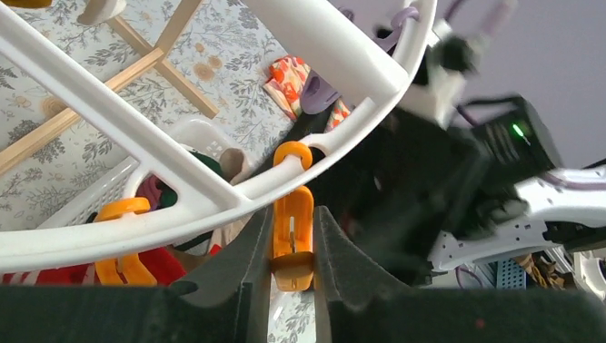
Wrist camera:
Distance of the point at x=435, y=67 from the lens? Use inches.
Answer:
The depth is 9.3 inches.
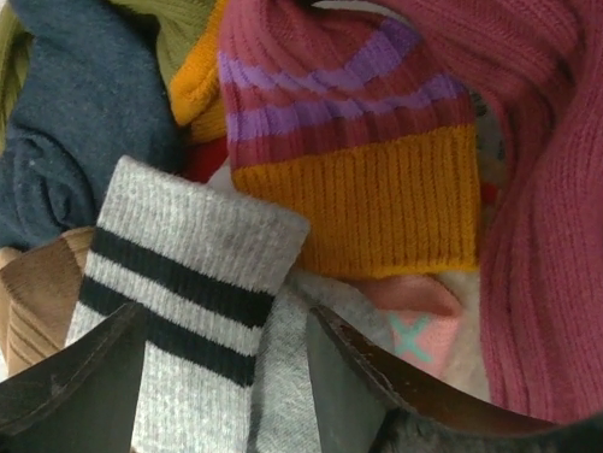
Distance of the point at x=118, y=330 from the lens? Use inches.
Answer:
The depth is 4.4 inches.
